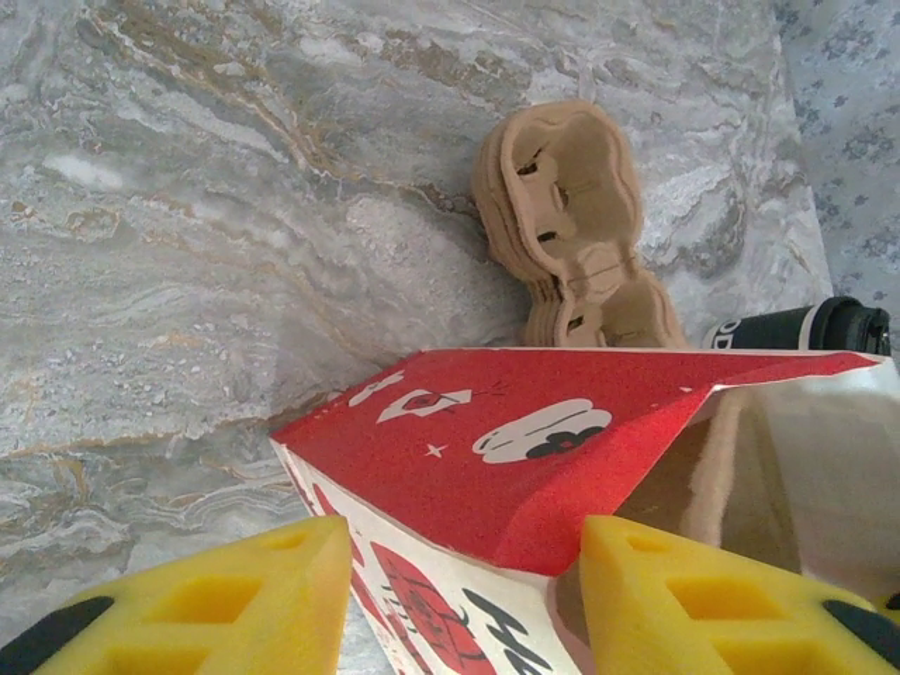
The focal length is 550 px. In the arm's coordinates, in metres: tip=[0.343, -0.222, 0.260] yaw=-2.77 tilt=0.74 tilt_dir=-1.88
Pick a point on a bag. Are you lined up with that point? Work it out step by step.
Bag: at (526, 436)
Going straight down, the gripper lands at: (245, 442)
Offset right in the picture ≈ 0.036 m
Offset up in the picture ≈ 0.015 m
Picture right, in the arm's axes = (cos(yaw), sin(yaw)) = (cos(-2.77), sin(-2.77)) = (-0.932, -0.363)
Picture up, in the arm's axes = (-sin(yaw), cos(yaw)) = (0.363, -0.932)
Move = offset right * picture right + offset up * picture up = 0.036 * (-0.932, -0.363) + 0.015 * (0.363, -0.932) = (-0.028, -0.027) m
New position = tip + move = (0.343, -0.222) + (-0.028, -0.027) = (0.315, -0.249) m
Distance to move = sqrt((-0.028)^2 + (-0.027)^2) = 0.039 m
Lined up (within 0.02 m)? 0.039 >= 0.02, so no
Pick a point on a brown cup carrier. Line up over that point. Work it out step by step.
Brown cup carrier: at (554, 182)
Going straight down, the gripper lands at: (245, 442)
Offset right in the picture ≈ 0.193 m
Offset up in the picture ≈ 0.173 m
Picture right, in the arm's axes = (cos(yaw), sin(yaw)) = (cos(-2.77), sin(-2.77)) = (-0.932, -0.363)
Picture up, in the arm's axes = (-sin(yaw), cos(yaw)) = (0.363, -0.932)
Move = offset right * picture right + offset up * picture up = 0.193 * (-0.932, -0.363) + 0.173 * (0.363, -0.932) = (-0.117, -0.231) m
New position = tip + move = (0.343, -0.222) + (-0.117, -0.231) = (0.226, -0.453) m
Distance to move = sqrt((-0.117)^2 + (-0.231)^2) = 0.259 m
Lined up to begin with (within 0.02 m)? 0.259 >= 0.02, so no
